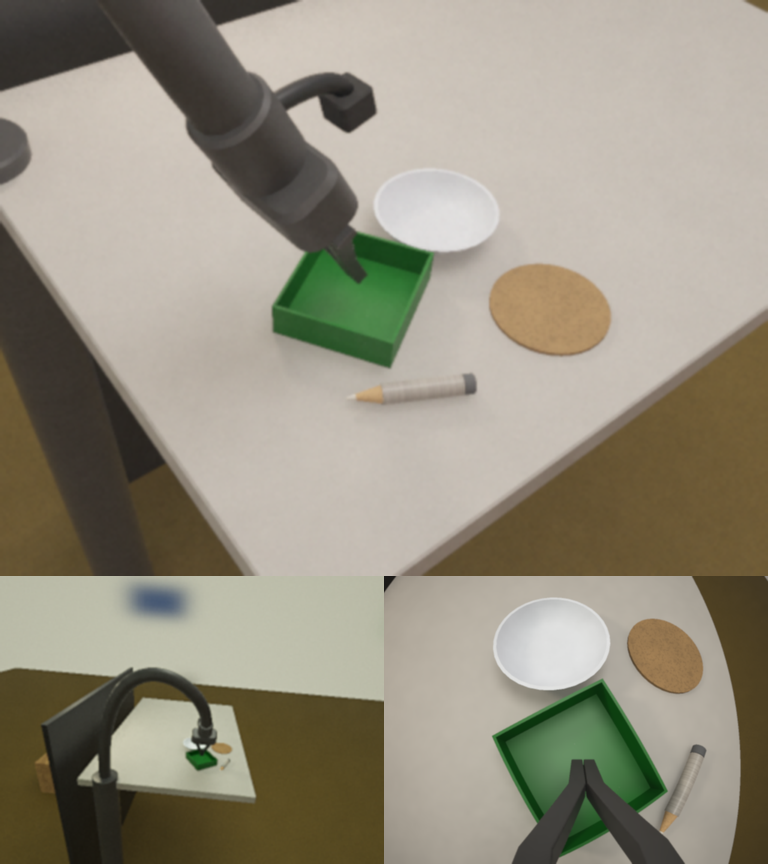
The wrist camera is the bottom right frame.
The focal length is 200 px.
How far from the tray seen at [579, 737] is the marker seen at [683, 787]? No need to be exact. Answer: roughly 11 centimeters
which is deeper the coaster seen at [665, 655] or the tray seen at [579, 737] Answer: the coaster
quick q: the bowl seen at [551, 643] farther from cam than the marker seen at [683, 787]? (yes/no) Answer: yes
